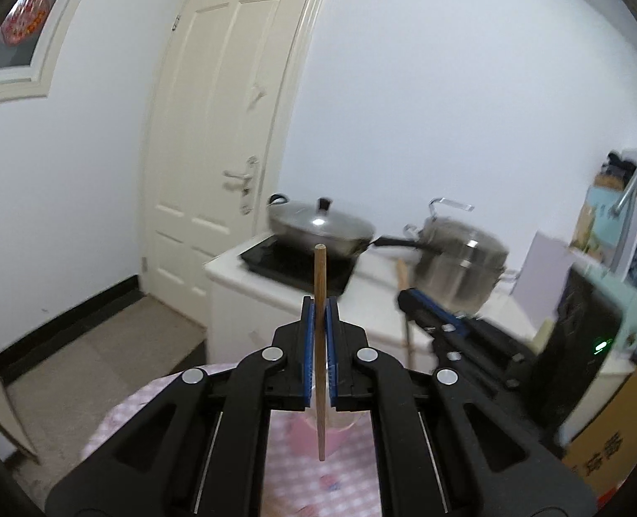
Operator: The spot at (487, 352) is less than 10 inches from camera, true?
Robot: yes
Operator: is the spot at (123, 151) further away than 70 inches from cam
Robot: no
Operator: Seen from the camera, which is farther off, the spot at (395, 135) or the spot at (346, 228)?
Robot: the spot at (395, 135)
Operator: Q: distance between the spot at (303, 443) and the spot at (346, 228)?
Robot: approximately 21.2 inches
